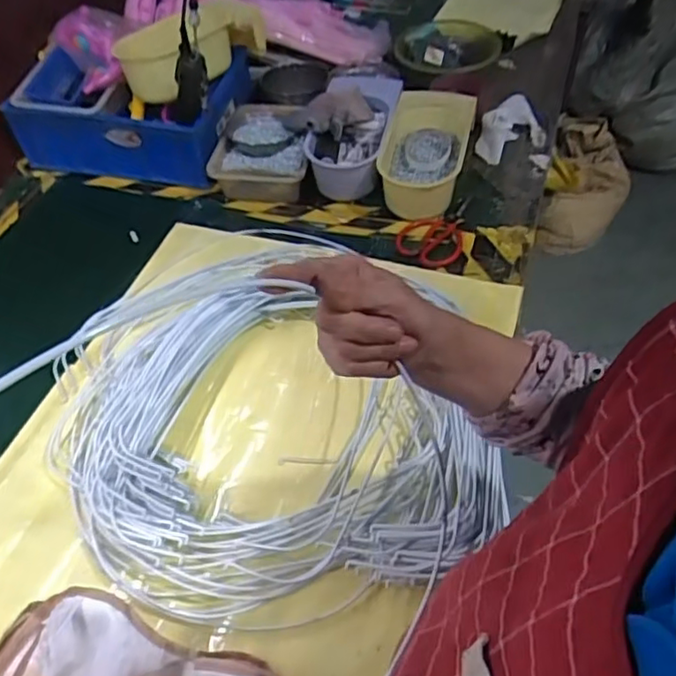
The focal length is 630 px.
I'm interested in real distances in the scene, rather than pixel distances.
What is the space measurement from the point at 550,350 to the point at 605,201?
1.63 m

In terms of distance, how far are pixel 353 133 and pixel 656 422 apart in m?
0.96

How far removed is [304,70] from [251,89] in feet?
0.43

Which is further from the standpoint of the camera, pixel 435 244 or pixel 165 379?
pixel 435 244

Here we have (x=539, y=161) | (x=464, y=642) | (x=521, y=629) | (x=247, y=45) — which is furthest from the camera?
(x=247, y=45)

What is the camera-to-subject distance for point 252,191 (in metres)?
1.13

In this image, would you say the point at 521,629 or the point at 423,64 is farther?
the point at 423,64

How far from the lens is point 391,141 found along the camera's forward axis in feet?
3.73

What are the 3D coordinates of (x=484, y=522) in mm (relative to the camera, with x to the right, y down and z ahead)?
(159, 199, 685)

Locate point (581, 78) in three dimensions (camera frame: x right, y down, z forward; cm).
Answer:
(70.7, -75.6, 184.0)

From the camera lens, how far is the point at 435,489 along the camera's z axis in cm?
73.8

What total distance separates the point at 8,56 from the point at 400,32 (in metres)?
0.80

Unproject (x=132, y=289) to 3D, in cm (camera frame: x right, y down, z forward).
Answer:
(-33.5, -8.0, 103.4)

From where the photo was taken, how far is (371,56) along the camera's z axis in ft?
4.34

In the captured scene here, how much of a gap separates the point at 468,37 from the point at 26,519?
1242mm

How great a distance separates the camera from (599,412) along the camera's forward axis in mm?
346

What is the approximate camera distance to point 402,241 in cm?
104.4

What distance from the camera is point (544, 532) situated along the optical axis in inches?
12.75

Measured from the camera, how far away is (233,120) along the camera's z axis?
119.3 centimetres

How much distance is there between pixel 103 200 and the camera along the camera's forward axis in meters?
1.23

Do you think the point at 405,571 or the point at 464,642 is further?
the point at 405,571

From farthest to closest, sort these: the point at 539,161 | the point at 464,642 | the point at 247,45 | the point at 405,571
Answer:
the point at 247,45 > the point at 539,161 > the point at 405,571 > the point at 464,642

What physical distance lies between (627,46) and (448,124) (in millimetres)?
1090
